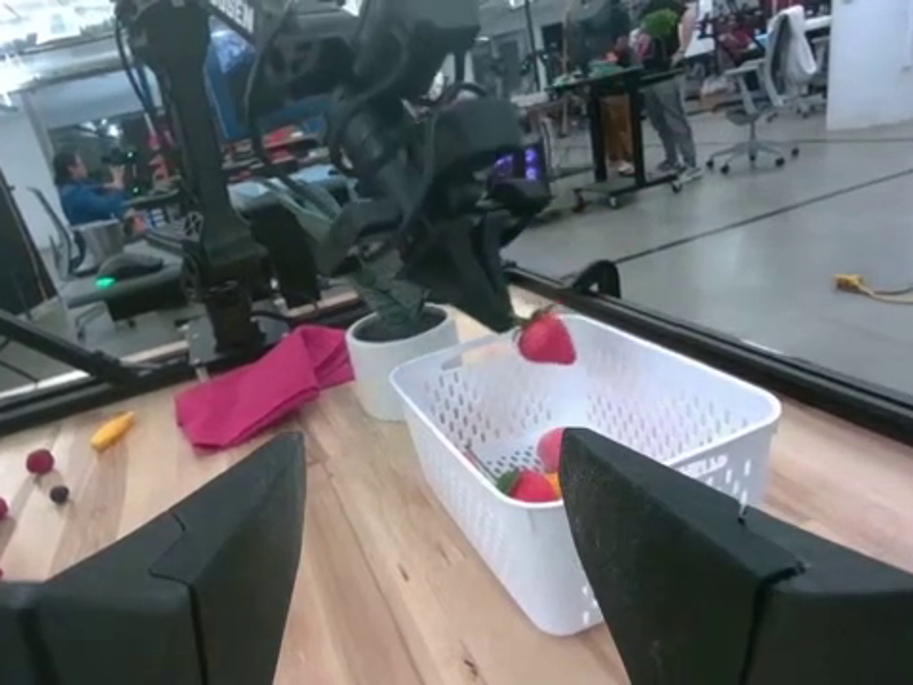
Query: hmm, the red strawberry at (544, 341)... left of my hand or right?
Result: right
Query: tcp to the red strawberry at (544, 341) along the approach axis, how far
Answer in cm. Roughly is fine. Don't use digits.
Result: twenty-six centimetres
